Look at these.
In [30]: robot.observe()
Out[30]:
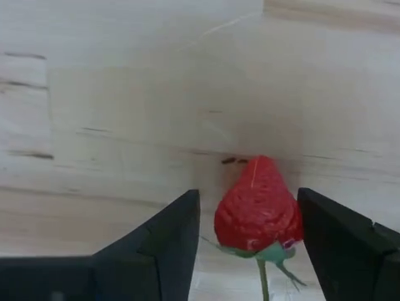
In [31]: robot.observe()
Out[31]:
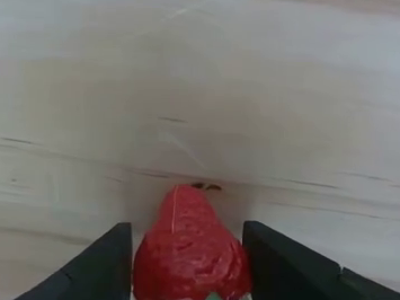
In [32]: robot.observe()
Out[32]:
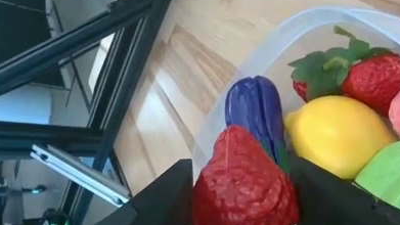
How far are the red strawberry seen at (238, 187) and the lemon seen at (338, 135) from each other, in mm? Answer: 87 millimetres.
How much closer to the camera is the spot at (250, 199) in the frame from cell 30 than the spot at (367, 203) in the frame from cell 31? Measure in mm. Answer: 25 millimetres.
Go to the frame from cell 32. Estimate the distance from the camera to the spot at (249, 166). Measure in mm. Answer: 98 millimetres.
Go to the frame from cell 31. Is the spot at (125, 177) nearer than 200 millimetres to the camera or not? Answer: Yep.
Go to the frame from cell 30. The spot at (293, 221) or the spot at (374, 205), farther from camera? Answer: The spot at (374, 205).
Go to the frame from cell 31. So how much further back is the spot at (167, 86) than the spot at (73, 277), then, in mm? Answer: 31 millimetres.
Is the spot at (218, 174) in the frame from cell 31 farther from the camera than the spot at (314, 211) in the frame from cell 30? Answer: Yep.
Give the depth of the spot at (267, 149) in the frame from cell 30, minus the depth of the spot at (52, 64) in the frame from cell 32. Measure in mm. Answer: -277 millimetres.
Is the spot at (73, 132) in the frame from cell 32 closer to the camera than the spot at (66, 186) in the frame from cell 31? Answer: Nope.
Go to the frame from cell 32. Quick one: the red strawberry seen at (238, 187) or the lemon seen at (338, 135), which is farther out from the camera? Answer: The lemon.
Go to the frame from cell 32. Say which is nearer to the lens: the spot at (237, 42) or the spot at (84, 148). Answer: The spot at (237, 42).
